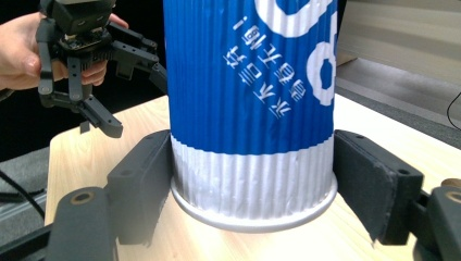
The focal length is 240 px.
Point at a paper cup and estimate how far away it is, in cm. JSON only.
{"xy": [251, 60], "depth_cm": 6.2}
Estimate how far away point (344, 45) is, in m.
1.724
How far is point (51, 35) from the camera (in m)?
0.215
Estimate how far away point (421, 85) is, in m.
1.659
